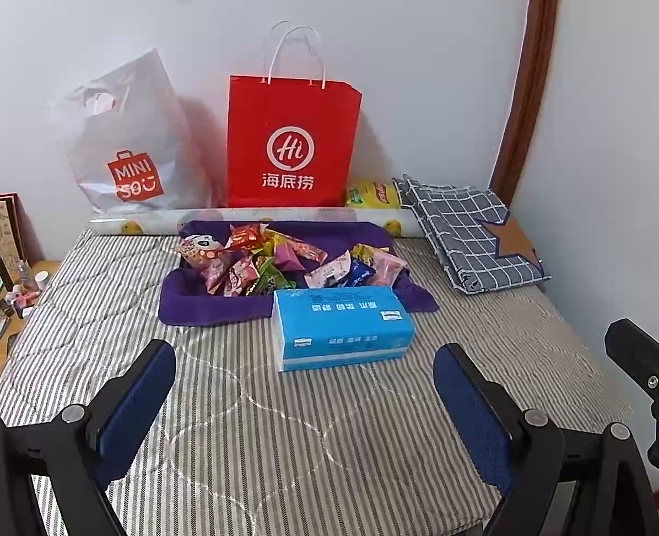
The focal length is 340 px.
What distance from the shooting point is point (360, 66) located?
0.609 meters

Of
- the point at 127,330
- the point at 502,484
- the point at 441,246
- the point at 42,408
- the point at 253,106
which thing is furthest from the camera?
the point at 441,246

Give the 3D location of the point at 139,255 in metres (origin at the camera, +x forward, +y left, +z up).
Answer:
(0.513, 0.324, 0.019)

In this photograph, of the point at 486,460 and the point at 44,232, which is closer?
the point at 486,460

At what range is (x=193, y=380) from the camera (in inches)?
13.52

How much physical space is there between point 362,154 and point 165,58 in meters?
0.475

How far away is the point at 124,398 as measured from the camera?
0.071 meters

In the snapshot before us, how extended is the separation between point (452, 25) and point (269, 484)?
0.860 metres

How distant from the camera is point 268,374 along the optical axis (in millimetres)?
371

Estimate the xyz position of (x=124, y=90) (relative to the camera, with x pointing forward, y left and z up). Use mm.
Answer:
(392, 308, 267)

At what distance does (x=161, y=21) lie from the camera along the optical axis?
0.459 meters

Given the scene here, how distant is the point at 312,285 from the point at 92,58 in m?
0.629

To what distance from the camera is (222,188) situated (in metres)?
0.693

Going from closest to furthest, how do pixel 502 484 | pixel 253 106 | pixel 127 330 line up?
pixel 502 484, pixel 127 330, pixel 253 106

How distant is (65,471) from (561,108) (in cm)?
91.5

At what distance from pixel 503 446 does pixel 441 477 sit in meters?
0.292

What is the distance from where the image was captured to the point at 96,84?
1.213ft

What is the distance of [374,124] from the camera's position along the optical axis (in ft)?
2.289

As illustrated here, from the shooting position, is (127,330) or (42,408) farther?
(127,330)

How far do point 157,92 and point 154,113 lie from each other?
0.120ft

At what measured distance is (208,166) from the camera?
26.35 inches

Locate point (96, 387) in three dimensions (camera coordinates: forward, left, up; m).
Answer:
(0.299, 0.258, -0.140)

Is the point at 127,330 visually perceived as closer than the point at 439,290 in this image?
Yes
